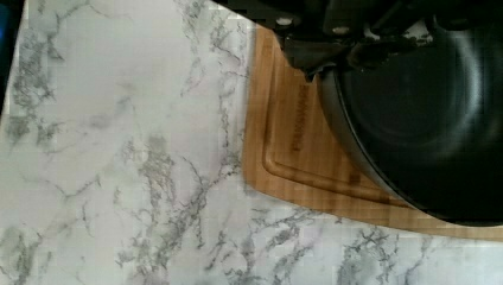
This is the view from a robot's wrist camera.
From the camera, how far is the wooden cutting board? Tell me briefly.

The camera is 26.3 centimeters from the wooden cutting board.

